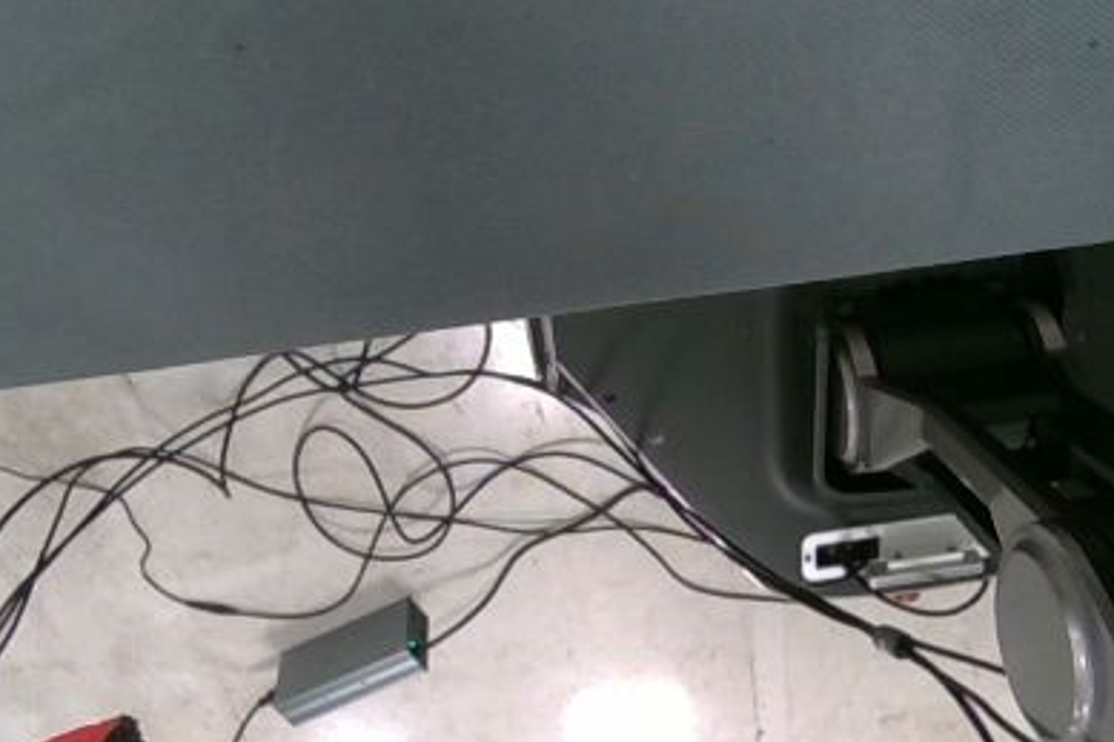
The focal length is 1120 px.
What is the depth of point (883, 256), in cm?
22.8
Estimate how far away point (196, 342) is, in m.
0.23
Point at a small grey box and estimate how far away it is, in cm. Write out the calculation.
Location: (370, 651)
Edges: (277, 693), (429, 627)
Apparent size = √((429 − 277)² + (693 − 627)²) = 166 px
Actual size ≈ 21.1 cm
Depth = focal length × actual size ÷ apparent size = 1120 × 21.1 ÷ 166 = 142.4 cm
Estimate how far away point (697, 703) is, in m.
1.58
